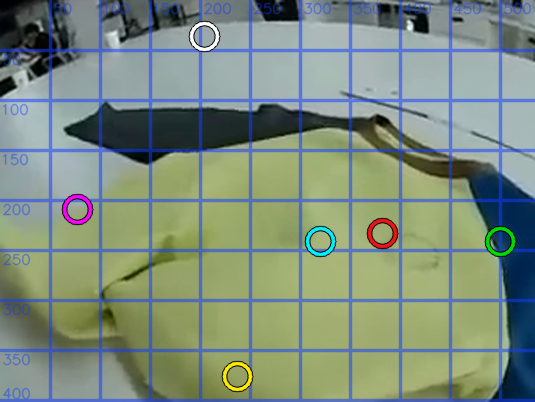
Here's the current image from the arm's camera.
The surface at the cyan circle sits 21.9 cm from the camera.
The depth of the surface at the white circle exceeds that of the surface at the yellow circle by 103.8 cm.
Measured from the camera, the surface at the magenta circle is 31.0 cm away.
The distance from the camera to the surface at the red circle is 22.6 cm.
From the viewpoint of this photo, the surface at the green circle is 20.7 cm away.
